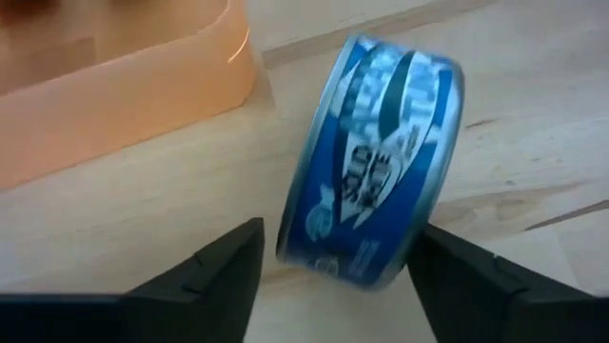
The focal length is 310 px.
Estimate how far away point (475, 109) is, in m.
0.158
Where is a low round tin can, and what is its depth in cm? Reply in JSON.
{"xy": [373, 167], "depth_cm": 7.7}
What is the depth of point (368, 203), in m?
0.079
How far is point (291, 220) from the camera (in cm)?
8.6
